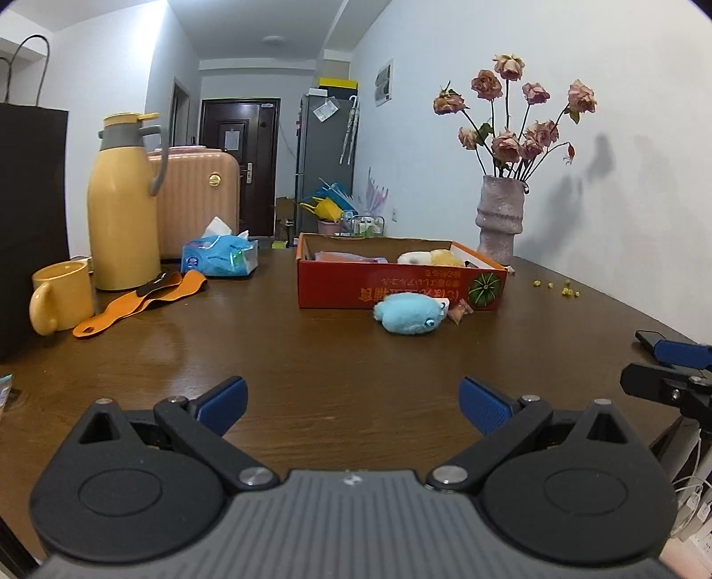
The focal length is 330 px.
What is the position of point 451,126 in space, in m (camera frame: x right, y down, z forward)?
(0.465, -0.827, 1.408)

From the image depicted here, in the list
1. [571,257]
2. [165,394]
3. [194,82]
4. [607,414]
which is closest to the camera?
[607,414]

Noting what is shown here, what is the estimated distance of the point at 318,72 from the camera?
11.702 ft

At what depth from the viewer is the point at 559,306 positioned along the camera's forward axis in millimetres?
564

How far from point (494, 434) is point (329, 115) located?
3.371 metres

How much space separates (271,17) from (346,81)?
112.9 centimetres

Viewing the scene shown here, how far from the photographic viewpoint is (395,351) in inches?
14.62

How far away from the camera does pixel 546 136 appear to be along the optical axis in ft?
2.109

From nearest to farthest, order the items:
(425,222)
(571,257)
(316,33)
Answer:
1. (571,257)
2. (425,222)
3. (316,33)

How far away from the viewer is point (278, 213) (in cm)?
453.4

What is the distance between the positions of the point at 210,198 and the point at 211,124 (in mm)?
4485

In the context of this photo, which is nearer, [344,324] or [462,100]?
[344,324]

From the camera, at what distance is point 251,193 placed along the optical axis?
4.553m

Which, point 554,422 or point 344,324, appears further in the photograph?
point 344,324

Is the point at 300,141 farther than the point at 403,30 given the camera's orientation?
Yes

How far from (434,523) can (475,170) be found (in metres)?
1.445

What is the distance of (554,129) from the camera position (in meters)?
0.666

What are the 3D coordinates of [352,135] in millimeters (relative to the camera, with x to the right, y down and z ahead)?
(-25, -1601, 3009)

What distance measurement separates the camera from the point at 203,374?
0.969 ft

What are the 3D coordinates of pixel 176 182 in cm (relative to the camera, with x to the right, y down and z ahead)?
(-36.9, -23.8, 58.9)

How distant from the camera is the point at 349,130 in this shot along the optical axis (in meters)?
2.995

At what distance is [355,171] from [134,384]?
3.120 m

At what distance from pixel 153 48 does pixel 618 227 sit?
3.321 metres
